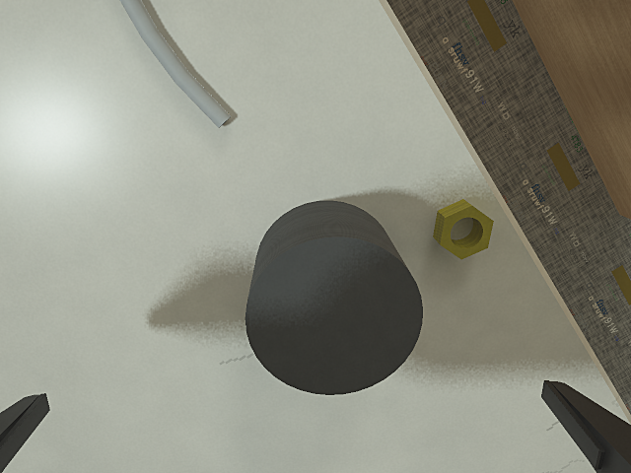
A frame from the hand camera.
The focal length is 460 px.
Q: Which one is more distant from the lens: the spot at pixel 519,360 or the cylinder seen at 331,301?
A: The spot at pixel 519,360
Q: In three-dimensional space, how far apart are the spot at pixel 546,94 and the cylinder seen at 331,301?
A: Roughly 792 millimeters
Q: How much distance lies between the nut seen at 470,240 and the spot at pixel 564,199, point to point?
A: Roughly 799 millimeters
Q: Work out whether the spot at pixel 193,423 or the spot at pixel 564,199 is the more distant one.
A: The spot at pixel 564,199
Q: Depth reading at the nut seen at 470,240?
A: Roughly 123 millimeters
Q: I want to know how far the spot at pixel 589,182 is from the camera.
A: Roughly 806 millimeters
Q: Could you estimate how far the spot at pixel 195,139 is from the camera?
A: Roughly 115 millimeters
Q: Checking: how far is the spot at pixel 438,344 from the spot at pixel 195,139?
A: Roughly 90 millimeters
